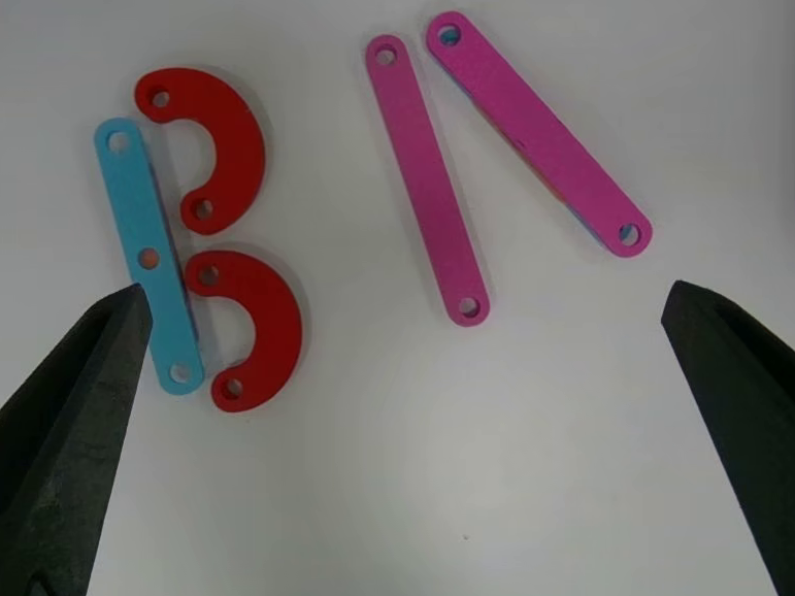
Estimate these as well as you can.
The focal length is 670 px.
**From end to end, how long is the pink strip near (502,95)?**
Approx. 0.131 m.

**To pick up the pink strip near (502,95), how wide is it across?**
Approx. 0.021 m.

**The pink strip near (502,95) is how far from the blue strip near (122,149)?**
Approx. 0.163 m.

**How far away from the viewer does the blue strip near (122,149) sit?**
Approx. 0.284 m.

